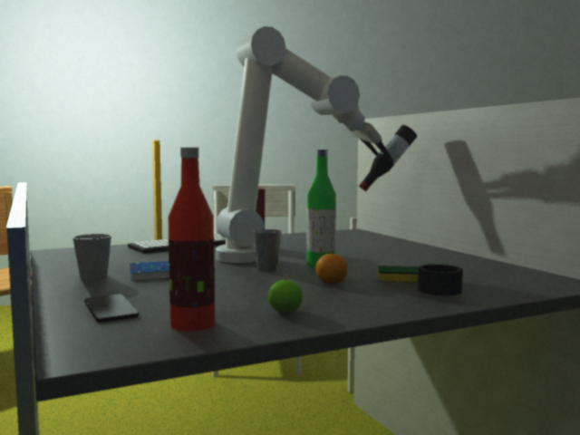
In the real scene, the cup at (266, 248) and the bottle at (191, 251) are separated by 1.5 feet, point to point.
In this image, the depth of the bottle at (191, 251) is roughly 2.9 feet.
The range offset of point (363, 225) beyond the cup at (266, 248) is 2.5 feet.
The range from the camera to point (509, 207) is 4.8 feet.
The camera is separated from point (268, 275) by 4.3 feet.
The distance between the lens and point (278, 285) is 3.3 feet.
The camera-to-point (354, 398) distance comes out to 7.3 feet.
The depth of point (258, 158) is 4.8 feet.
